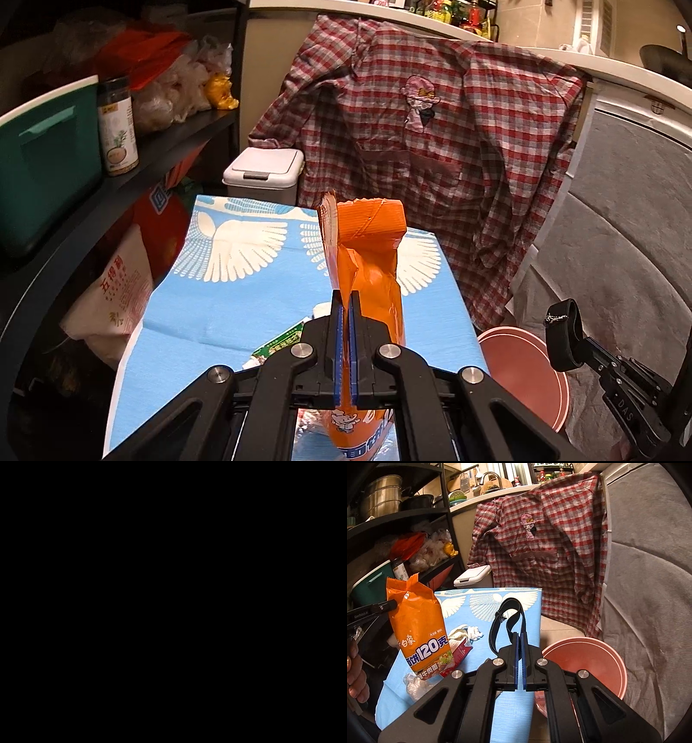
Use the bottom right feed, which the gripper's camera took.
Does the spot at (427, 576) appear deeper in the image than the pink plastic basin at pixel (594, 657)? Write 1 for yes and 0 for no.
1
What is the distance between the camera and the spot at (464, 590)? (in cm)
55.2
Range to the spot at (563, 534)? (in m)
0.469
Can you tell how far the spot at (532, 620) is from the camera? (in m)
0.370
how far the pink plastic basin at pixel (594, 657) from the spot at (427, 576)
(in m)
0.795
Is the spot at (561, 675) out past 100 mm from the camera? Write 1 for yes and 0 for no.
0
